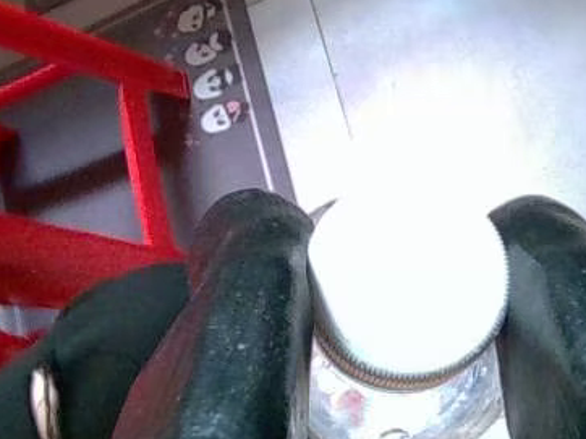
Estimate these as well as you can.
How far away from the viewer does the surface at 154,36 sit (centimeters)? Approximately 99.2 centimeters.
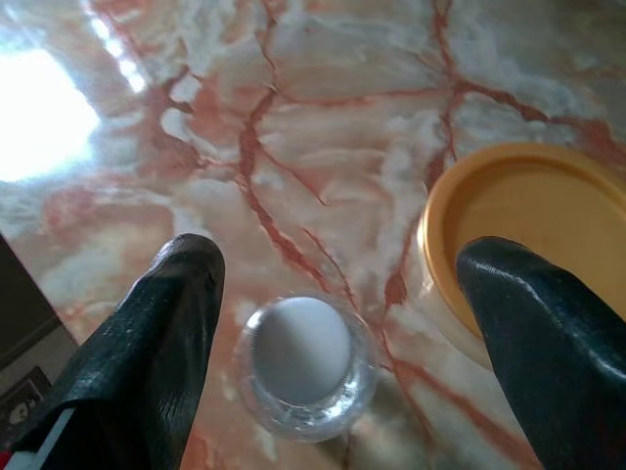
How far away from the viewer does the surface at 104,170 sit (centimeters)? Approximately 30.3 centimeters.
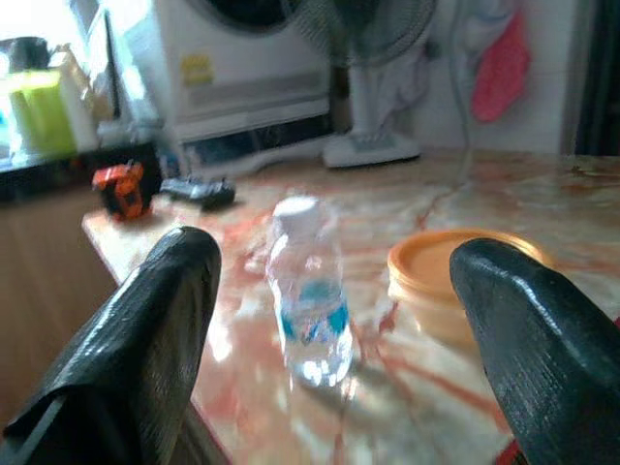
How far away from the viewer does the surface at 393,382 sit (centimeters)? Approximately 29.6 centimeters.
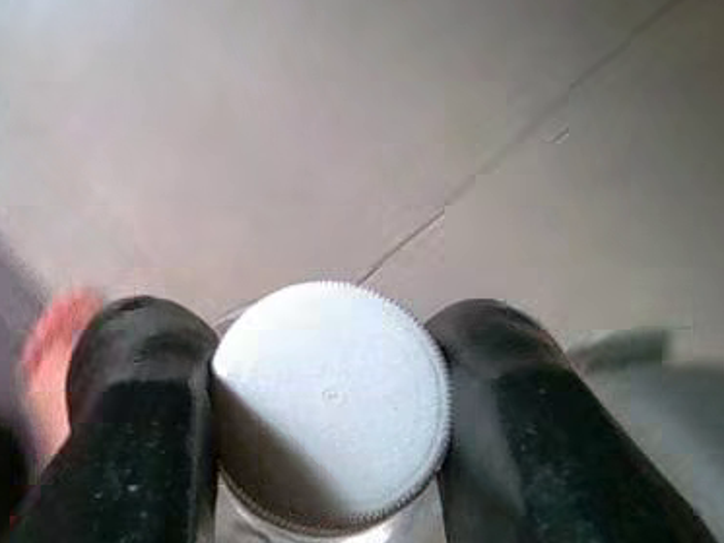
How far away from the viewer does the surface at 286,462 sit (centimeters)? Approximately 8.1 centimeters.
